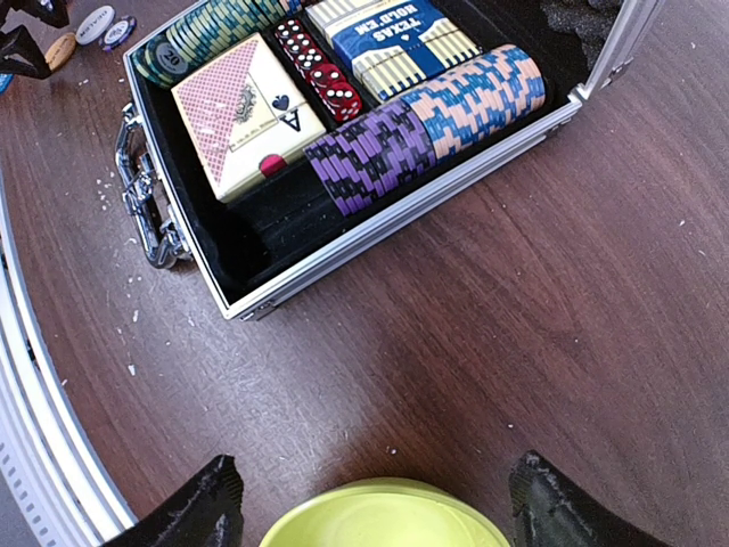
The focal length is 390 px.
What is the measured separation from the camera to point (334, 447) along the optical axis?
182mm

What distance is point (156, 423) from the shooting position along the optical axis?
19.2 centimetres

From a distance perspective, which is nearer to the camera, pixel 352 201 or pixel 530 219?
pixel 352 201

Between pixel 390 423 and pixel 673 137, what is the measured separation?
0.252m

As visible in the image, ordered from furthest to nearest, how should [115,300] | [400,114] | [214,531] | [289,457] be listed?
[115,300], [289,457], [400,114], [214,531]

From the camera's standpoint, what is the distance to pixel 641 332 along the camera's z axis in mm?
175

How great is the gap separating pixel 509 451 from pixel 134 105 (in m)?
0.290

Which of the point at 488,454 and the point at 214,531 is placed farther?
the point at 488,454

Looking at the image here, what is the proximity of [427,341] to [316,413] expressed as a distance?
6.7cm

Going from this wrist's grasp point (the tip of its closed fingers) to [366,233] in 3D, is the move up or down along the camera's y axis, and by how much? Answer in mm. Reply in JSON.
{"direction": "up", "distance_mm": 71}

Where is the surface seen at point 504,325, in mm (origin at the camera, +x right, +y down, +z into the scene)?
(67, 27, 184)

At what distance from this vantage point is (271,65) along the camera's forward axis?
191 millimetres

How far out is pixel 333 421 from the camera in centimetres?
18.4

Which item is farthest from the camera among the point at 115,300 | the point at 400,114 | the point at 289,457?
the point at 115,300

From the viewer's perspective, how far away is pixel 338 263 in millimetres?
183

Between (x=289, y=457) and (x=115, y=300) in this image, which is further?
(x=115, y=300)

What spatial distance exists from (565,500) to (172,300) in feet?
0.689

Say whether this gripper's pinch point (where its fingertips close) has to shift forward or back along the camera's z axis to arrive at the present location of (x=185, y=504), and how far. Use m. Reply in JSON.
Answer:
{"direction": "back", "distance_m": 0.027}

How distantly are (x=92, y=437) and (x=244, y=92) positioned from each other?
23.7 cm

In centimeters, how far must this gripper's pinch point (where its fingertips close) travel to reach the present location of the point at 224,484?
3.9

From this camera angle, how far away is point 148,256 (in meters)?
0.197

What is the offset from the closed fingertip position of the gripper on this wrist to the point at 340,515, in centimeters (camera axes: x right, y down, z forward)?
(-1.7, 7.0, 7.7)

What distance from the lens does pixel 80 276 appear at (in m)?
0.212

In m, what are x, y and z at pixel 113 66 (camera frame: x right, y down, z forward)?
(-0.213, -0.170, 0.241)

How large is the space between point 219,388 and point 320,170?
12.7cm

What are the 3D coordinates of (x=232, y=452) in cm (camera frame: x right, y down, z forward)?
(-7.5, 9.9, 18.6)

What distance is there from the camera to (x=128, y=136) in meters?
0.206
